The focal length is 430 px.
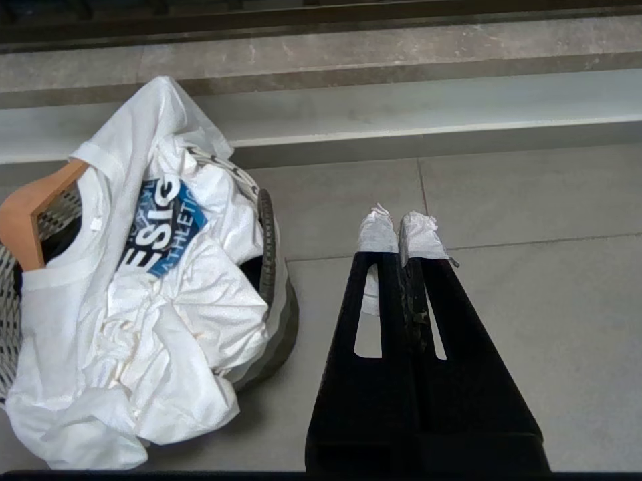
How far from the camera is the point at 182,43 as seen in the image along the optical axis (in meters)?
0.775

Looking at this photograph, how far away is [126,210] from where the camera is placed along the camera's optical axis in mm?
557

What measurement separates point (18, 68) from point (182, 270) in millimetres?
558

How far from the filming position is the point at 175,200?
0.558 metres

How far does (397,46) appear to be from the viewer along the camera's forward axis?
0.728 metres

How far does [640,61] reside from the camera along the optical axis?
0.687m

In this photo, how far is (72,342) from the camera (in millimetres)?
505

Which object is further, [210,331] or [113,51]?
[113,51]

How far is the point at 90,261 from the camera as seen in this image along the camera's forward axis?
0.546m

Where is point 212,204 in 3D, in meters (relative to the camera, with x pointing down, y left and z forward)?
(-0.047, 0.135, 0.558)

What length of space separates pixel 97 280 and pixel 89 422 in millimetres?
162

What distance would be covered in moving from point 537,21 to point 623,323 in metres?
0.560

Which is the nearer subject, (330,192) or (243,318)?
(243,318)

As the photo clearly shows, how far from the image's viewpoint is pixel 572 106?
82.0 cm

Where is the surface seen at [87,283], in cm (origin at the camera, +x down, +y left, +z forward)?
(5.1, 27.4, 53.4)

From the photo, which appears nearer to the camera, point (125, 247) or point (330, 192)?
point (125, 247)

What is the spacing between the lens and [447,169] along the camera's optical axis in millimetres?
927

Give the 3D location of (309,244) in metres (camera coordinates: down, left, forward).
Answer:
(0.006, 0.022, 0.886)

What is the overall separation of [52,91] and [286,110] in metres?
0.395

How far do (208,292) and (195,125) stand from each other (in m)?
0.288

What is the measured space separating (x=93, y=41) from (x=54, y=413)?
614 millimetres
